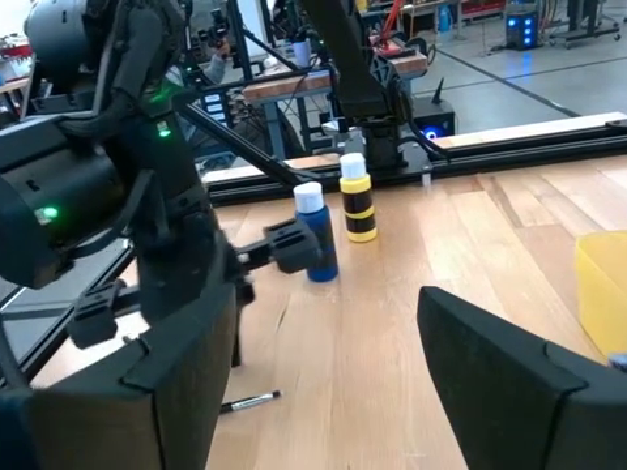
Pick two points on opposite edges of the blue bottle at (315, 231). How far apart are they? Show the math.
Actual size ≈ 10.3 cm
Opposite edges: (307, 183), (325, 281)
Apparent size = √((325 - 307)² + (281 - 183)²) = 100 px
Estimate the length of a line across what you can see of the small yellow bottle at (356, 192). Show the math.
Actual size ≈ 10.1 cm
Opposite edges: (351, 155), (364, 241)
Apparent size = √((364 - 351)² + (241 - 155)²) = 87 px
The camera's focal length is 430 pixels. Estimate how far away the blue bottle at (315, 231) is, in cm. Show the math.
Distance from the camera = focal length × actual size / apparent size = 430 × 10.3 / 100 = 44.3 cm
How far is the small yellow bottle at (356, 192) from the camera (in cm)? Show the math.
Distance from the camera = focal length × actual size / apparent size = 430 × 10.1 / 87 = 49.9 cm
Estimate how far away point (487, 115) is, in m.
3.443
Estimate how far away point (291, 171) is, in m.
0.648
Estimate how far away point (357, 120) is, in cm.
59.6
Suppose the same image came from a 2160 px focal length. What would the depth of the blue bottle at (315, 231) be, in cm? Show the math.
Distance from the camera = focal length × actual size / apparent size = 2160 × 10.3 / 100 = 222.5 cm
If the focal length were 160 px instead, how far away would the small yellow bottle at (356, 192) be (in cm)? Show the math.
Distance from the camera = focal length × actual size / apparent size = 160 × 10.1 / 87 = 18.6 cm
